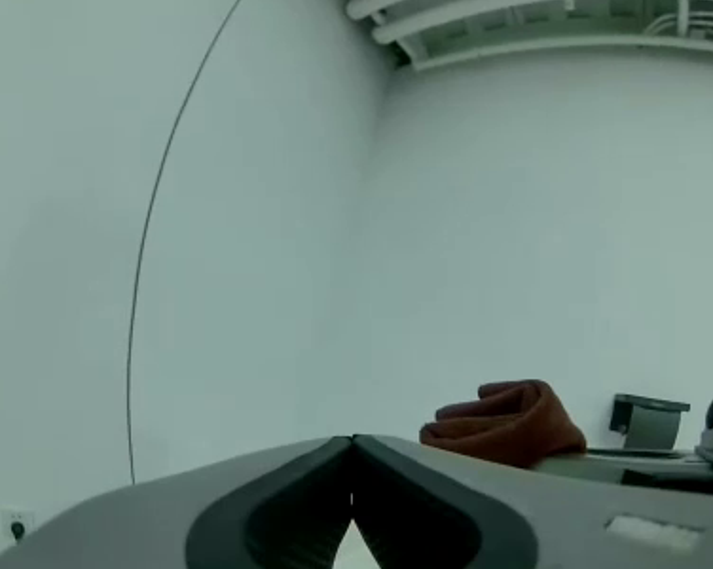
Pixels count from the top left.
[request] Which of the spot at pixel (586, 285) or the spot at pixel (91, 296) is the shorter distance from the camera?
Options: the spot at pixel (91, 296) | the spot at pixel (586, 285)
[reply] the spot at pixel (91, 296)
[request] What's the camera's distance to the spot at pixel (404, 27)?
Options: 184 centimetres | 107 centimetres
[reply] 107 centimetres
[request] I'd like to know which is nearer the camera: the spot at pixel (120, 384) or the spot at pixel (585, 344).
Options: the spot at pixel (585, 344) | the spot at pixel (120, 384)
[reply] the spot at pixel (120, 384)
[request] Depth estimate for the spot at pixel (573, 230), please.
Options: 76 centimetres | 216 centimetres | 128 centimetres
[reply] 76 centimetres
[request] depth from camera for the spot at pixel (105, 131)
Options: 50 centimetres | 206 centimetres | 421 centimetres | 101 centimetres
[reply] 50 centimetres
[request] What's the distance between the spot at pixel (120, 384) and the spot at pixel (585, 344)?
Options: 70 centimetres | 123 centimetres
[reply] 123 centimetres
